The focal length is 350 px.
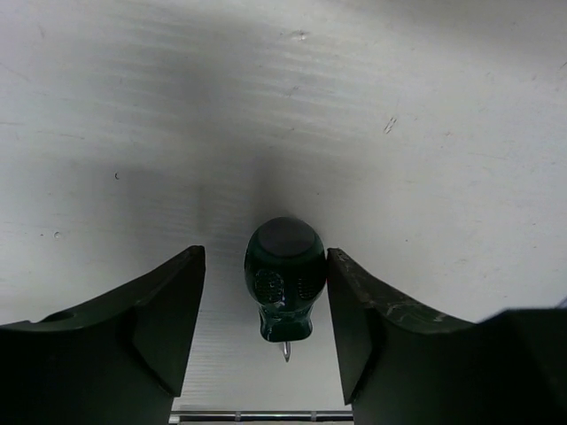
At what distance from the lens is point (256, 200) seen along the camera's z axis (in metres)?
0.147

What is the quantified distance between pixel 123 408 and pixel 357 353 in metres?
0.057

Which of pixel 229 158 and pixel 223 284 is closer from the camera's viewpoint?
pixel 229 158

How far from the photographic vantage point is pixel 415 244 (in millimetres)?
170

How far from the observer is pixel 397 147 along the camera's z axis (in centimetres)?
14.1

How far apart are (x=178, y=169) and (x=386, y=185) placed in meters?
0.087

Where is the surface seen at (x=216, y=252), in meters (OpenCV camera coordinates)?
(-0.027, 0.017, 0.159)

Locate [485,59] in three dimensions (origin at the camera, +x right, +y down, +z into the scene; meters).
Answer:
(0.077, -0.058, 0.127)

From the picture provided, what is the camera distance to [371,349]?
76 millimetres

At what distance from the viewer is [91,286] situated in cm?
16.0

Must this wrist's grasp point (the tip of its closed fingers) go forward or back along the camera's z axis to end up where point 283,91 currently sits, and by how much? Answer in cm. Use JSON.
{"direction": "back", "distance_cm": 2.5}

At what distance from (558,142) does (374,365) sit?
14.0 centimetres

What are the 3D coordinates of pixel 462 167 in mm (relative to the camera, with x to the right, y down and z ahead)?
(81, -21, 150)

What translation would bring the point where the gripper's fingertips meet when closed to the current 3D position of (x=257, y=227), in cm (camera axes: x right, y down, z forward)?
(-0.3, -1.1, 0.5)

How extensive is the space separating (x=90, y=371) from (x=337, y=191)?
0.369 feet

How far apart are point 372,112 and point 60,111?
112mm

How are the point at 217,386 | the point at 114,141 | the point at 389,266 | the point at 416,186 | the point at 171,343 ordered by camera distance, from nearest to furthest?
the point at 171,343, the point at 114,141, the point at 416,186, the point at 389,266, the point at 217,386

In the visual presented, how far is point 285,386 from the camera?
0.221 metres

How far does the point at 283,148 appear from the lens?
136 mm

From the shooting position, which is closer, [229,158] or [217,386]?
[229,158]

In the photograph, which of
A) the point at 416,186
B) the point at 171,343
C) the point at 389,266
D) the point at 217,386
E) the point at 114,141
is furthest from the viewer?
the point at 217,386

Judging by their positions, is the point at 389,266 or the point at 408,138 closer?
the point at 408,138

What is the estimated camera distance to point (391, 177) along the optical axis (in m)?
0.149

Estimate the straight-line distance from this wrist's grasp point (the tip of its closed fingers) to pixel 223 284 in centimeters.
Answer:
3.3

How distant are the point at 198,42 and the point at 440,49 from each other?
3.34 inches

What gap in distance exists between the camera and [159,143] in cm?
12.9

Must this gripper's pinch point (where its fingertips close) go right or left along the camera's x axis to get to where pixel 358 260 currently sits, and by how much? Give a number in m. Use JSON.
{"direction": "right", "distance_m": 0.045}
